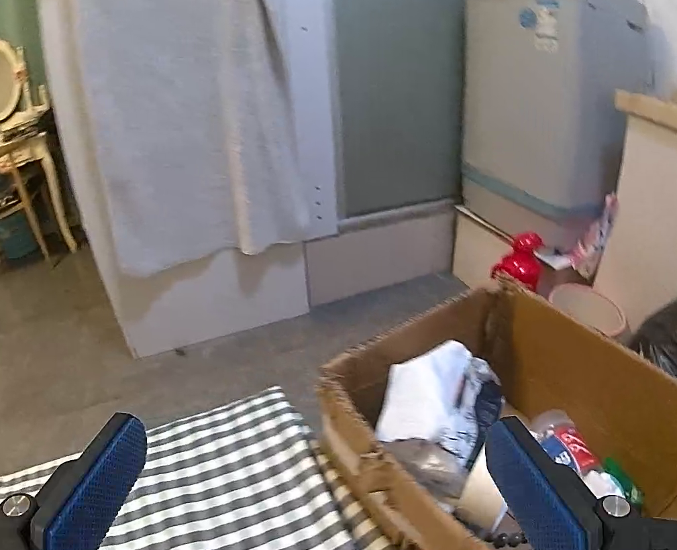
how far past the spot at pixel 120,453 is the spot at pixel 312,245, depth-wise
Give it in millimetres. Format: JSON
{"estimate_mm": 1218}
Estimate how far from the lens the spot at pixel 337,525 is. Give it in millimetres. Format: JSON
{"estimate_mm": 259}
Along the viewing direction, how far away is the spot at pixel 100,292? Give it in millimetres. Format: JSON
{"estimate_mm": 1551}
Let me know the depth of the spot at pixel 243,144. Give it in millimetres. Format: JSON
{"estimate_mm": 984}
